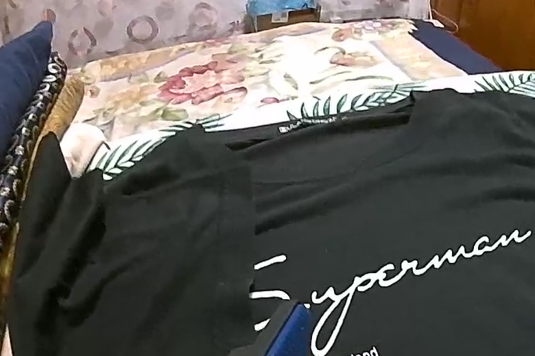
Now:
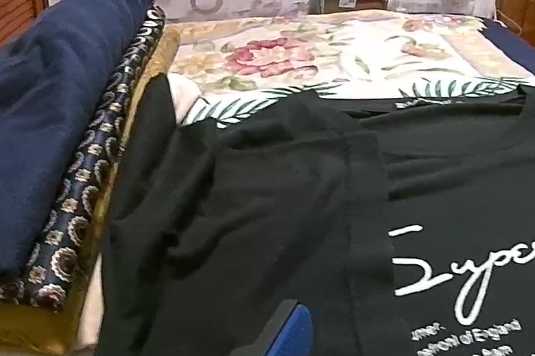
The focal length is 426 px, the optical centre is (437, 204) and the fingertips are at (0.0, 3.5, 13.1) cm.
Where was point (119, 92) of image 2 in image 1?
[16, 155]
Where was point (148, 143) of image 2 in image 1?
[41, 202]
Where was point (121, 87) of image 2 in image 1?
[18, 149]
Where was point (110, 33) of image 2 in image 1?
[7, 97]
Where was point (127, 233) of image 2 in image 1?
[25, 290]
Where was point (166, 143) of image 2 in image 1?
[59, 198]
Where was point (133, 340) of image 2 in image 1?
out of view
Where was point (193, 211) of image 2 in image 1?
[82, 262]
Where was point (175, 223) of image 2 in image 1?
[65, 276]
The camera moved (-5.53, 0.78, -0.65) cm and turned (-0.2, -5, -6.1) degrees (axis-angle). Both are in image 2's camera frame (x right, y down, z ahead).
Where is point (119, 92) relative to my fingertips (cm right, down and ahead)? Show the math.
In image 1: (16, 155)
Lens distortion: too large to triangulate
Depth by eye ≈ 19.4 cm
Right of the camera ≈ -19.0 cm
Down from the camera ≈ -6.6 cm
From the fingertips = (right, down, depth) − fingertips = (-19.0, -6.6, 19.4) − (0.0, 3.5, 13.1) = (-19.0, -10.1, 6.3) cm
Would the fingertips close on that exact spot? no
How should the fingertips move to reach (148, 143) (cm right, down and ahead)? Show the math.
In image 1: (41, 202)
Lens distortion: too large to triangulate
Depth by eye ≈ 19.0 cm
Right of the camera ≈ -15.7 cm
Down from the camera ≈ -3.3 cm
From the fingertips = (right, down, depth) − fingertips = (-15.7, -3.3, 19.0) − (0.0, 3.5, 13.1) = (-15.7, -6.8, 5.9) cm
Would the fingertips close on that exact spot? no
